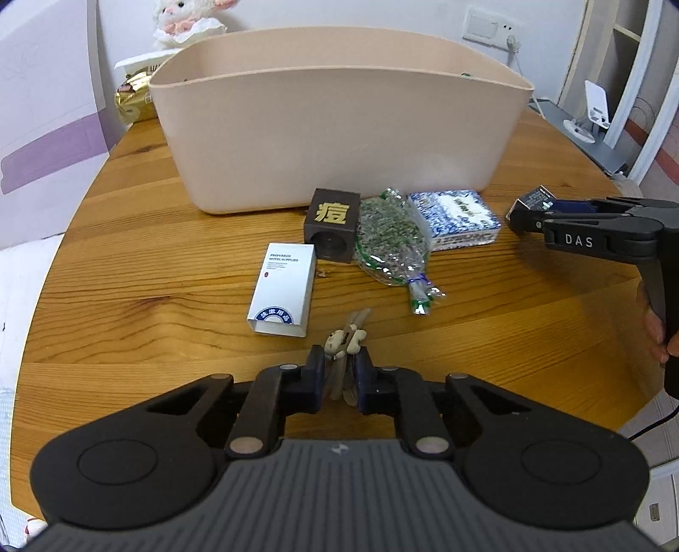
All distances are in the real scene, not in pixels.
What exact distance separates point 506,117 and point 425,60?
186mm

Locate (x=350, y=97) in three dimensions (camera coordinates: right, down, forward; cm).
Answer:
(0.6, -10.5, 16.5)

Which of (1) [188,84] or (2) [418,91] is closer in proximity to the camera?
(1) [188,84]

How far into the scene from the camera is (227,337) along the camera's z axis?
179 millimetres

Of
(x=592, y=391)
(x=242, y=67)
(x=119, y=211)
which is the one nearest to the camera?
(x=592, y=391)

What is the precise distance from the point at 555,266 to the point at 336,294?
191 millimetres

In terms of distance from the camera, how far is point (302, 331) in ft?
0.583

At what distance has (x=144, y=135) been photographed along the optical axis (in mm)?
342

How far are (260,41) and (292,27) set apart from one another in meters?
0.038

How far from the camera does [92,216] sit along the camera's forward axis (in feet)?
0.797

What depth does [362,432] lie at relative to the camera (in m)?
0.150

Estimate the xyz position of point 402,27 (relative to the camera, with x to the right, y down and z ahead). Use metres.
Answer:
(0.132, -0.534, 0.514)

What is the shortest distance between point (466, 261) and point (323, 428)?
15.6 cm

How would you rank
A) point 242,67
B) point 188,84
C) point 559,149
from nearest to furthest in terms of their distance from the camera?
point 188,84 → point 242,67 → point 559,149

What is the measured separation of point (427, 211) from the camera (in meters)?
0.224

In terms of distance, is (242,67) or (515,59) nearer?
(242,67)

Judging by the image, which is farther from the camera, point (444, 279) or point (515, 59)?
point (515, 59)

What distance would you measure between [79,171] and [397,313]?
707 millimetres

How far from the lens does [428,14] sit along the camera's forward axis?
1.606 ft

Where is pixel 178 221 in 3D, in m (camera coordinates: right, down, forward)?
(-0.136, -0.047, 0.238)

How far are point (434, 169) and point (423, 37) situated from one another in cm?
21.4

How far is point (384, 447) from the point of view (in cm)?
5.9

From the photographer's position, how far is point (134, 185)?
0.271 metres
